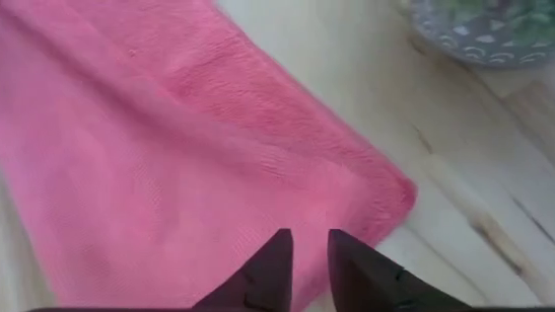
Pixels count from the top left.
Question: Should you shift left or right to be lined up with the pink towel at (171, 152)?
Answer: left

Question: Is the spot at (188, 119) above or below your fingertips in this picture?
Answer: above

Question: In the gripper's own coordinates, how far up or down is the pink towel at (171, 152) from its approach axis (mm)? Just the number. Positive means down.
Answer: -8

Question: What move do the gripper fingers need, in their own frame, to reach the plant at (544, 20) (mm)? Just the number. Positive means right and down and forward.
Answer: [78, -69, 26]

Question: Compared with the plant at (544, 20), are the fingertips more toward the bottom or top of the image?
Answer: bottom

